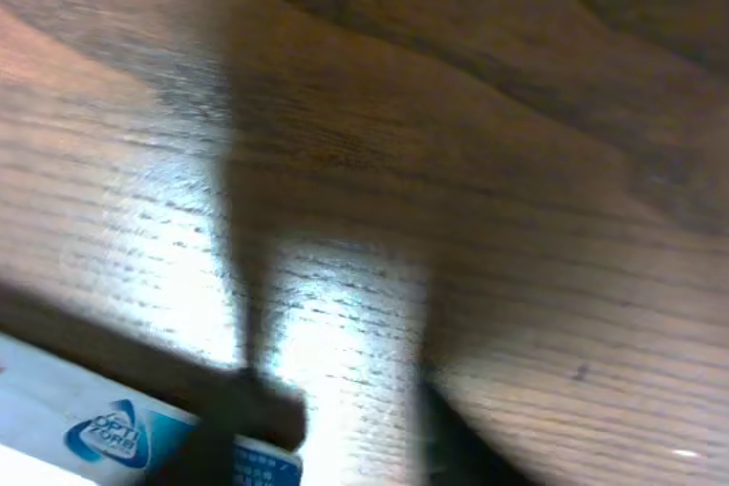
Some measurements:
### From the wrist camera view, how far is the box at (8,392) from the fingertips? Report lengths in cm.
About 6.4 cm.

